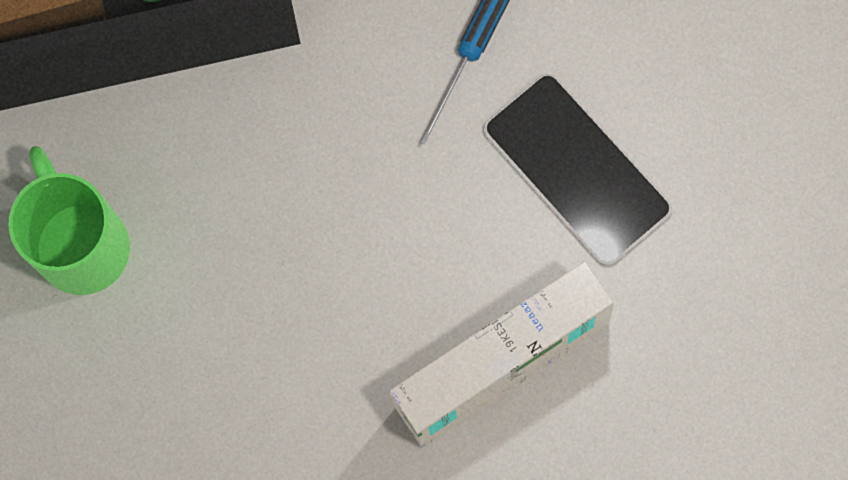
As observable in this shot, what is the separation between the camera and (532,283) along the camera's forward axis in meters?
1.738

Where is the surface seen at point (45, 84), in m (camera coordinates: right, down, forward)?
(-0.298, -0.122, 1.747)

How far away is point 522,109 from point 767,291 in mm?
240

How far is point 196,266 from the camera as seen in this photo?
68.98 inches

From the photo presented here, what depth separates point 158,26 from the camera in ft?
5.489

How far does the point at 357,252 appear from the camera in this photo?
1.749 metres

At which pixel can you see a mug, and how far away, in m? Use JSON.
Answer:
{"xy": [68, 230], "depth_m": 1.758}

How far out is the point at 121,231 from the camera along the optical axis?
1.722m

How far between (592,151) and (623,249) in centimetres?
8.3

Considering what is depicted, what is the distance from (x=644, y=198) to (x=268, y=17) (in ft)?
1.069

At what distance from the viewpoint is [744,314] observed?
1.726 m

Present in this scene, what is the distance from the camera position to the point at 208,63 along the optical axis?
178.4cm

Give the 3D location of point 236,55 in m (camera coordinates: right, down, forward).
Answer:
(-0.151, -0.148, 1.780)

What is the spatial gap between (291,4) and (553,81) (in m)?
0.218

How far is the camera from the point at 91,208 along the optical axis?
5.779 feet
